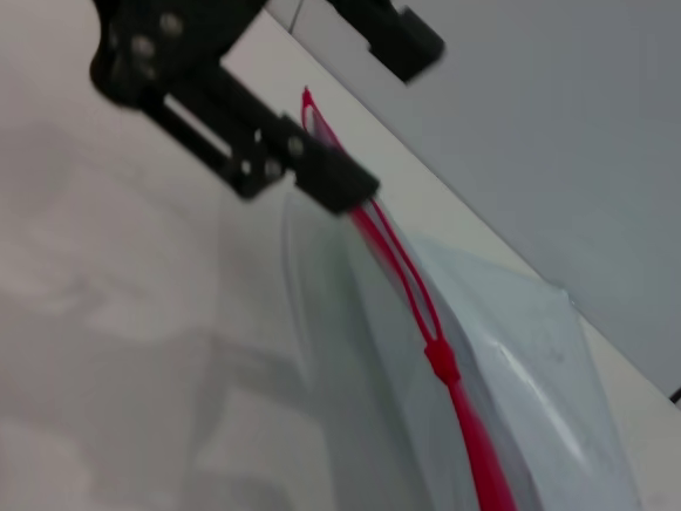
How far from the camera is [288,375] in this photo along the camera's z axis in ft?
1.019

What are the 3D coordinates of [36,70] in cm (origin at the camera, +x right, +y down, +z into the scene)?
(-16.8, -10.2, 40.0)

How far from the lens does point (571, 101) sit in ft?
1.303

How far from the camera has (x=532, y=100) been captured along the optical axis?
16.36 inches

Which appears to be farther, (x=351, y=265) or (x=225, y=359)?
(x=351, y=265)

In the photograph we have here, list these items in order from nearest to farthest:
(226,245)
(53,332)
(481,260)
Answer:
1. (53,332)
2. (226,245)
3. (481,260)

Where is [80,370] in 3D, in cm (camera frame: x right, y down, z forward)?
(-9.9, 4.4, 27.4)

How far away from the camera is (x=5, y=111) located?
36.5cm

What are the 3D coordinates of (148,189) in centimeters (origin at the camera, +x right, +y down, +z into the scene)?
(-9.7, -3.4, 36.3)

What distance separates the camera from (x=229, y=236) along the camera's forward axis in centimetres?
36.1

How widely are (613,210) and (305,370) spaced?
20.2cm

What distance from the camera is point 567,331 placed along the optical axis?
0.410 m

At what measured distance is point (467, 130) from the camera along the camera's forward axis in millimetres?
458

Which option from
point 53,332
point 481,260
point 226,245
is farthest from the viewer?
point 481,260

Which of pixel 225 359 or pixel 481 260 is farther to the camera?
pixel 481 260

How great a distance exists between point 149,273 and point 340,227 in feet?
0.392

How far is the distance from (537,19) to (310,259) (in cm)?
18.7

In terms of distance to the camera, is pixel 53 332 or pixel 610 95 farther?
pixel 610 95

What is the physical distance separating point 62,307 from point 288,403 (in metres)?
0.100

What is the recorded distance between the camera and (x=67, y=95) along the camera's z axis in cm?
39.4

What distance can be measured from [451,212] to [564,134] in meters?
0.089

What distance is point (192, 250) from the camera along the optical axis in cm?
34.4

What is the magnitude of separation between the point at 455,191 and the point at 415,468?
228mm
